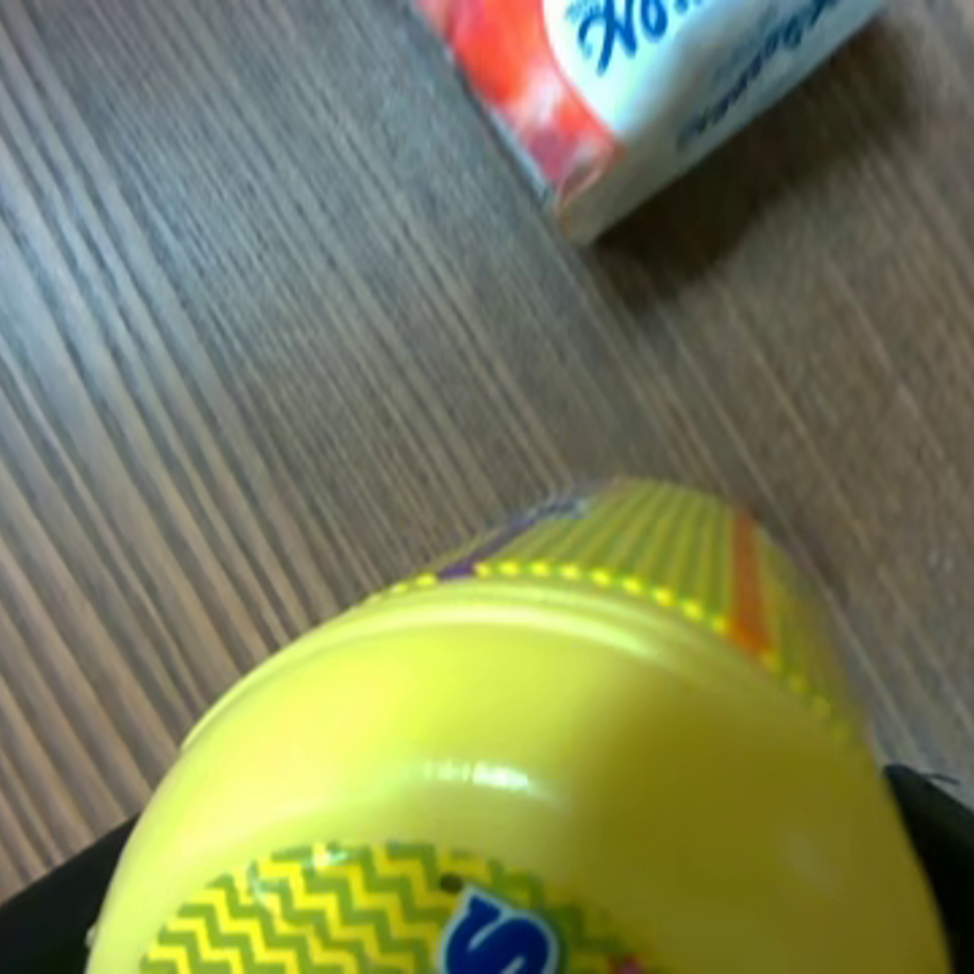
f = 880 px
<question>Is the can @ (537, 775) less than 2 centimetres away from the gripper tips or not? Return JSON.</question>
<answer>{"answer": false}</answer>
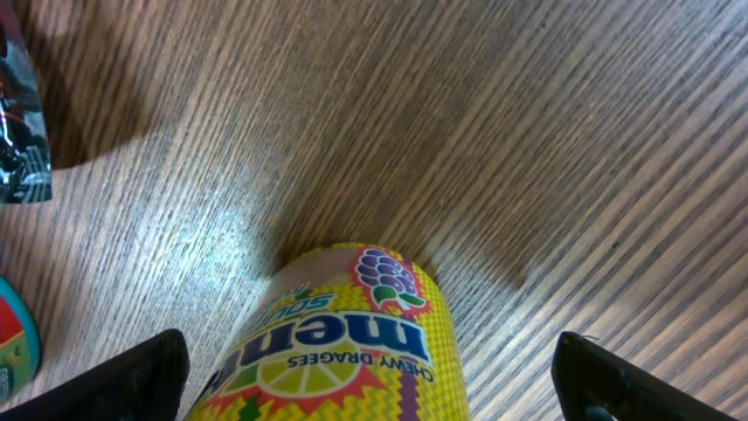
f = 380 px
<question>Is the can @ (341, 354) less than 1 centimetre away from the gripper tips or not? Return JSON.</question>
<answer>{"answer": false}</answer>
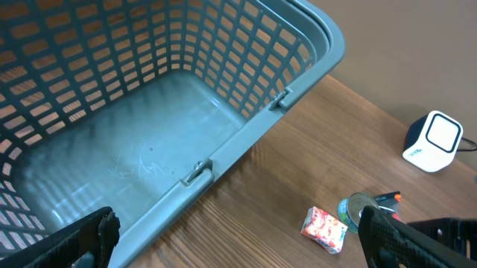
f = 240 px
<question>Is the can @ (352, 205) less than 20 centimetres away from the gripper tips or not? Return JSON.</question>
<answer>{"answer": false}</answer>
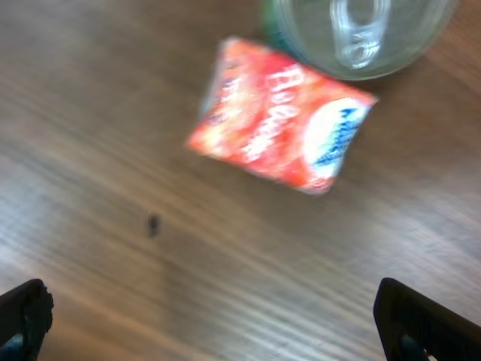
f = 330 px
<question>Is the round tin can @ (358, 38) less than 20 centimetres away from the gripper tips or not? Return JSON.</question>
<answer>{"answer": true}</answer>
